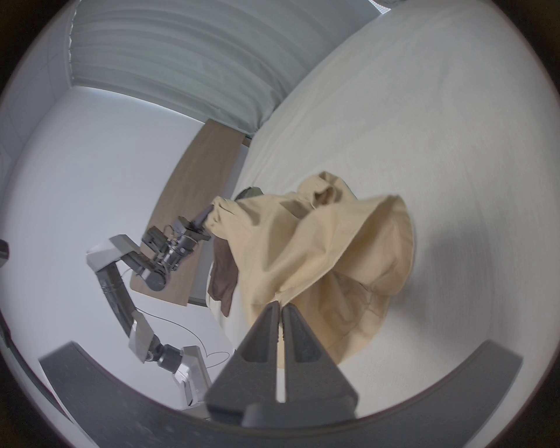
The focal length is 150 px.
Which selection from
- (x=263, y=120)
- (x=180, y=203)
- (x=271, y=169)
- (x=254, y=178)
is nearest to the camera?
(x=271, y=169)

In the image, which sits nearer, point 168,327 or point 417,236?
point 417,236

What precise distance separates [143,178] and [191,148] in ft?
1.441

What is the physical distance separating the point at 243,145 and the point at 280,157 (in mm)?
997

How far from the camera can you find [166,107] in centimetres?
96.6

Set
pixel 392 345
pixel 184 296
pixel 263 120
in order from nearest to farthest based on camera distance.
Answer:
pixel 392 345
pixel 184 296
pixel 263 120

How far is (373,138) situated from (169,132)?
5.004 ft

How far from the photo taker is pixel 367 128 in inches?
8.59

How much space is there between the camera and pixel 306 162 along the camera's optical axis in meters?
0.358

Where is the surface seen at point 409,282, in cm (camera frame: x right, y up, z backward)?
(13.0, -5.8, -11.7)

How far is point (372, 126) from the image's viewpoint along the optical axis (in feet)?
0.687

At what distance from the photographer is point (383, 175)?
177 mm

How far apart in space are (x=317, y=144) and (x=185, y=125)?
1408 millimetres

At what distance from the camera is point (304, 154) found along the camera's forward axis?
0.383 meters

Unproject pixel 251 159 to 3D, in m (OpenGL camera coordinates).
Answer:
(-0.190, 0.430, -0.955)

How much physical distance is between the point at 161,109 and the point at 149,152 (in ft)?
1.729

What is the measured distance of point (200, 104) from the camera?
1.018 meters

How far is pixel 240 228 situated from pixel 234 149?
1226mm

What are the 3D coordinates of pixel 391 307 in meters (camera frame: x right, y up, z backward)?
(0.115, -0.086, -0.122)

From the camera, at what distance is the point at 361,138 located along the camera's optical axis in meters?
0.227

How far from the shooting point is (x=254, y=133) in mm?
1284

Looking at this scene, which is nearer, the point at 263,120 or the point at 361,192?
the point at 361,192

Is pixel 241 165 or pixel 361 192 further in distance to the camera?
pixel 241 165
